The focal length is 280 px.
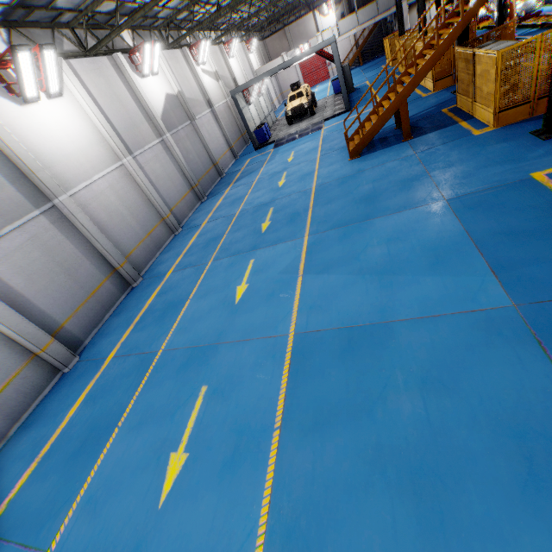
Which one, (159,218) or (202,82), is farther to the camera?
(202,82)

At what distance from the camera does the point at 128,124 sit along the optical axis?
43.9ft

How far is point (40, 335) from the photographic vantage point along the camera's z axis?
823 centimetres

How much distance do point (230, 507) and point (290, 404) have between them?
1694 mm

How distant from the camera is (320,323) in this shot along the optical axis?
6.06 meters

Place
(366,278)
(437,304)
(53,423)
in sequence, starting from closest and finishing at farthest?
(437,304), (366,278), (53,423)

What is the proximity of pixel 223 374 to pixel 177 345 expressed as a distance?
7.01 feet

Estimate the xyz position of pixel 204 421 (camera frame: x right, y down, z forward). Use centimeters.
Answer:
(-138, 283, 537)

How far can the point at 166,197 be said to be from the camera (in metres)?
14.8

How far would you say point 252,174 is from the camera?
17828 millimetres

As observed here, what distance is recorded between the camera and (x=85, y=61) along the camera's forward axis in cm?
1184

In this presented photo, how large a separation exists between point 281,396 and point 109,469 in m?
3.71

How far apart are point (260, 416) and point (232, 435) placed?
60 centimetres

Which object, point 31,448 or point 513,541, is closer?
point 513,541

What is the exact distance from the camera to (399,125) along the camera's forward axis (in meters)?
13.4

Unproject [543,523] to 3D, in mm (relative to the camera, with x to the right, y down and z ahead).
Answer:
(2756, 2551, 2840)

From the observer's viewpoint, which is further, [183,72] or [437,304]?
[183,72]

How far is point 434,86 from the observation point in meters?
15.4

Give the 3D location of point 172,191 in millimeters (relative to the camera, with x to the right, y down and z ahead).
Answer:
(-5727, -4673, 15336)

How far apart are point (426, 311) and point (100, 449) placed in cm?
728

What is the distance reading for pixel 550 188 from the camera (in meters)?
6.36

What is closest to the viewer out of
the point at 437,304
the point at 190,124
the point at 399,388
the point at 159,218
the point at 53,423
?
the point at 399,388

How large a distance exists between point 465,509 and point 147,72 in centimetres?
2034
